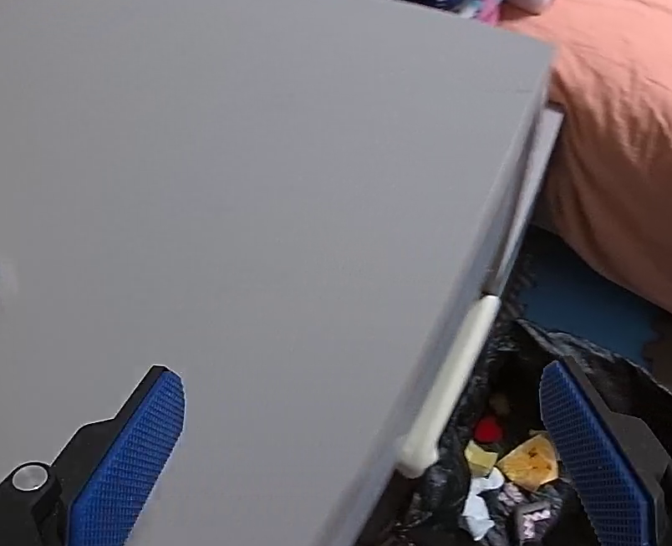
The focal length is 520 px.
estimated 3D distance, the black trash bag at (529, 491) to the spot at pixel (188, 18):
82.7 cm
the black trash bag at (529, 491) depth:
76.6 cm
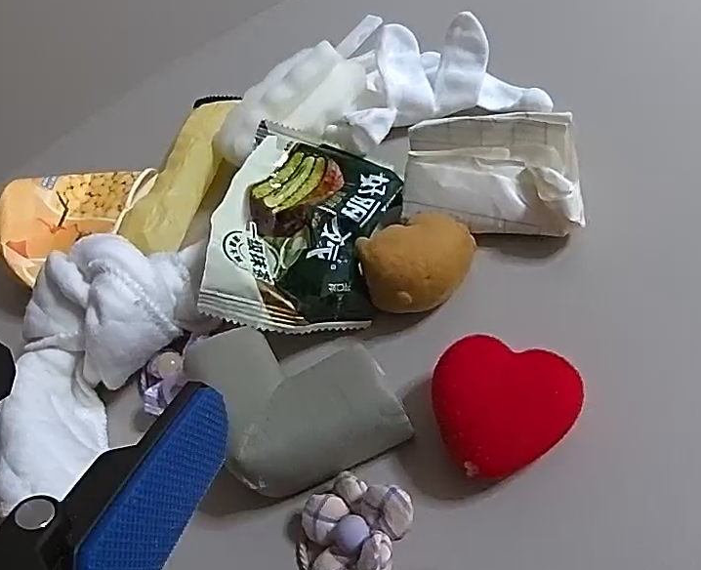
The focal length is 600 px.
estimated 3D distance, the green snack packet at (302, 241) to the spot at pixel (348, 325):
3.8 cm
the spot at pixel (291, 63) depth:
31.2 cm
